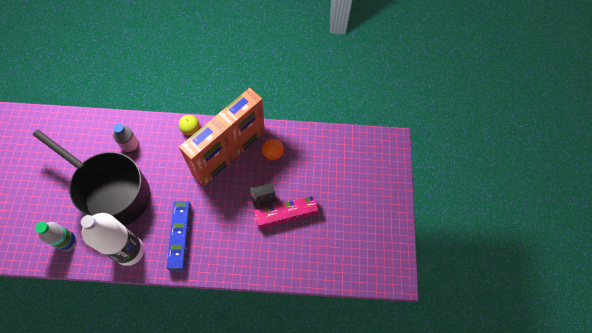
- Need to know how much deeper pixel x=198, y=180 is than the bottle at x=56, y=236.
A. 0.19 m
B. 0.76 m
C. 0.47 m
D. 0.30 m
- A
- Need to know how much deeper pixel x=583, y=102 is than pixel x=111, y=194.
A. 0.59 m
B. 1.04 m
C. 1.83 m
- B
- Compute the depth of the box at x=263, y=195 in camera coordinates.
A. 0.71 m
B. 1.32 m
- B
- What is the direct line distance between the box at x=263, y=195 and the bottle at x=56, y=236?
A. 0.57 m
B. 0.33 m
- A
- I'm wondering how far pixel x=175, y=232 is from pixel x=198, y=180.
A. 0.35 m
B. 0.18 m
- B
